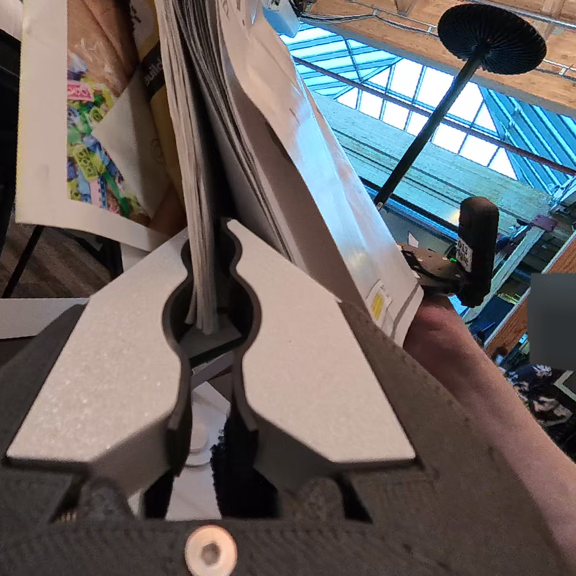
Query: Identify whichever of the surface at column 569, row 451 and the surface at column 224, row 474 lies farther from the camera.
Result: It's the surface at column 569, row 451.
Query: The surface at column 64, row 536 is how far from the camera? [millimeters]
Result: It's 48 mm away.
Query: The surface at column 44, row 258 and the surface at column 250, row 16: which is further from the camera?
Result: It's the surface at column 44, row 258.
